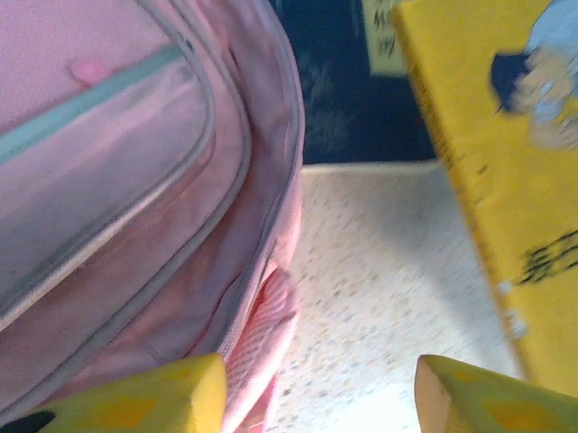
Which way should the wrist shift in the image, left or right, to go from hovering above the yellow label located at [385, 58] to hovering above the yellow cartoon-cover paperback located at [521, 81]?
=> right
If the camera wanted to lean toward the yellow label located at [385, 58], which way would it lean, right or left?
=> right
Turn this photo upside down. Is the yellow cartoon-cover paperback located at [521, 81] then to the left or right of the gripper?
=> left
